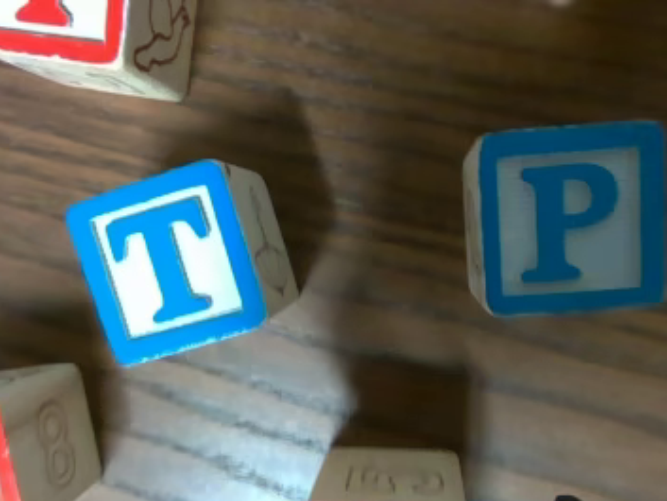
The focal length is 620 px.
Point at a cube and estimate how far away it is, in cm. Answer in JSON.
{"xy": [564, 182], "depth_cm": 9.9}
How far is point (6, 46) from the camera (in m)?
0.103
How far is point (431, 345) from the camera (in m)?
0.136
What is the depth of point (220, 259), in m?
0.106
